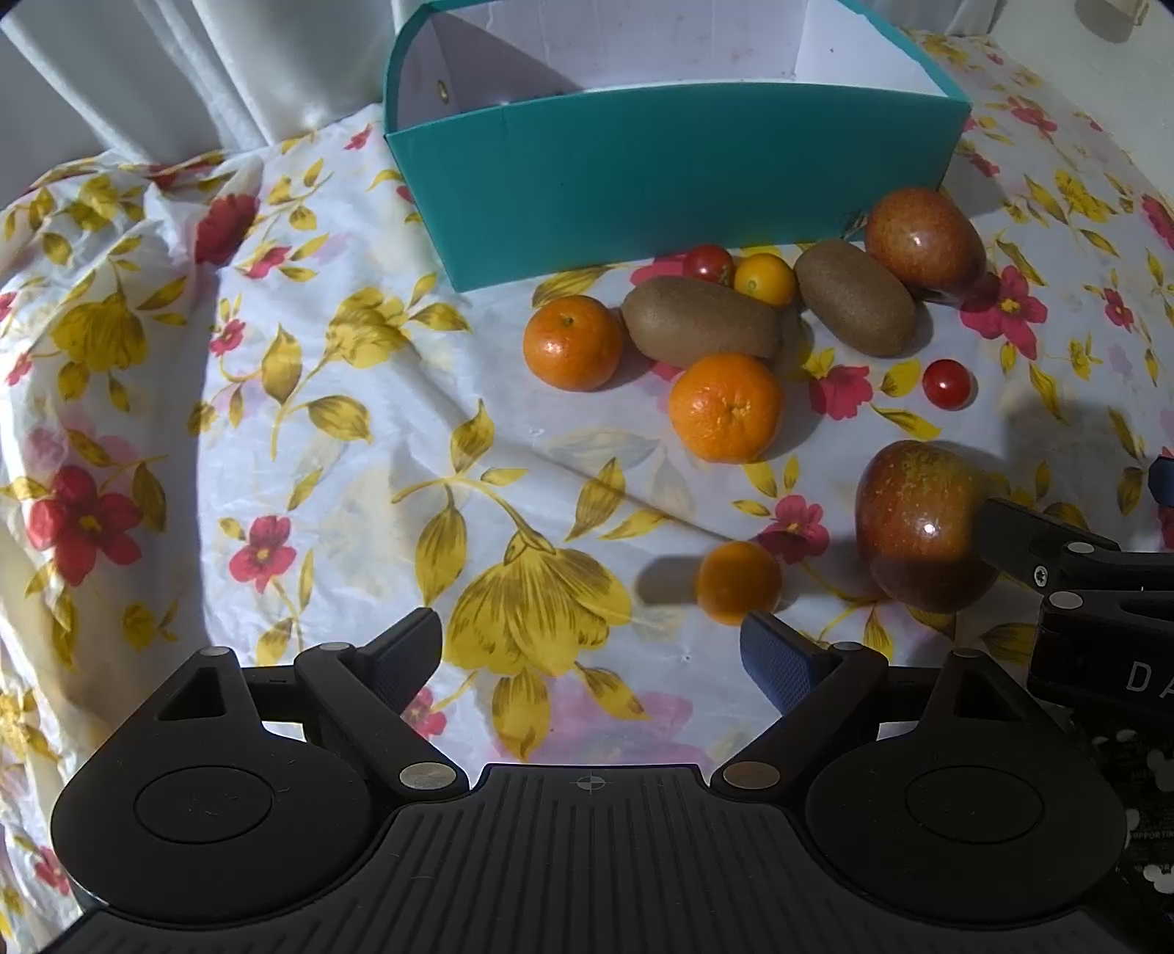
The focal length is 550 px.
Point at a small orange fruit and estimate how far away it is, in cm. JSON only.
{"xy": [739, 577], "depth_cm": 19.4}
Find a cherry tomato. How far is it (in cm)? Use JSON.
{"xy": [947, 382], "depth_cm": 22.0}
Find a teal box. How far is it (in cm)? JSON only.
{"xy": [556, 133], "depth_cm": 19.4}
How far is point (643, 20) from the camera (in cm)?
29.2
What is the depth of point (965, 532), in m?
0.150
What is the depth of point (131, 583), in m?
0.227
